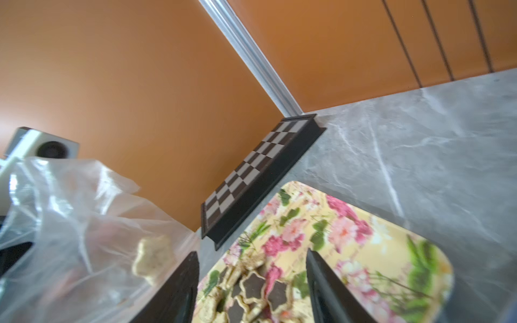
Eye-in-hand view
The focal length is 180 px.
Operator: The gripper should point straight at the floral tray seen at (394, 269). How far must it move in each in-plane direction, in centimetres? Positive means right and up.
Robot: [10.7, -4.5]
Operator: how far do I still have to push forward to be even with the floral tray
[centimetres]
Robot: 2.6
